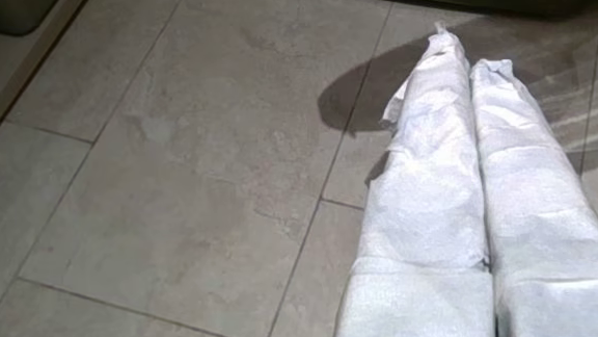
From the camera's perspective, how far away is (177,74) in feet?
3.748

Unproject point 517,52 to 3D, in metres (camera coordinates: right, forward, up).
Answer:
(0.355, 1.063, 0.189)

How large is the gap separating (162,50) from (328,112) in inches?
12.42

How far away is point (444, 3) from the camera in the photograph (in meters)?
1.125

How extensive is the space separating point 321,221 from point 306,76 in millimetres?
259

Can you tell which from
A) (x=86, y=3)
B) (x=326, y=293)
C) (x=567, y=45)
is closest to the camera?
(x=326, y=293)

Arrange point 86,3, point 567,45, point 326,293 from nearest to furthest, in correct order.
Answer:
point 326,293, point 567,45, point 86,3

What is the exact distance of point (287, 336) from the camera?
90.0cm

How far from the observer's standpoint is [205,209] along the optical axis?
1.009 m

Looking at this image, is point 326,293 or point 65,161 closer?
point 326,293

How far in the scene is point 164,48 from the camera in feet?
3.858

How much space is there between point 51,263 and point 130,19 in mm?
449

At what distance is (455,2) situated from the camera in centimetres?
110.7

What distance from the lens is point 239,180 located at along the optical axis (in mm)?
1025

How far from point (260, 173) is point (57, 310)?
31.8 cm

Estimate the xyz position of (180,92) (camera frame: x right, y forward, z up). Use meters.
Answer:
(-0.188, 1.124, 0.125)

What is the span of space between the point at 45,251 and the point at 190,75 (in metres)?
0.340

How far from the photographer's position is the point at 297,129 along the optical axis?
41.53 inches

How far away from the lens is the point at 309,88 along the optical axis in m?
1.091

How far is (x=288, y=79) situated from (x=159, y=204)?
0.910 ft

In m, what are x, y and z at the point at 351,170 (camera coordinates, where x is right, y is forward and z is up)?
(0.078, 1.004, -0.001)

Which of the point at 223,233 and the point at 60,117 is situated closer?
the point at 223,233

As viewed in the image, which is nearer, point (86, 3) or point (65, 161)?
point (65, 161)
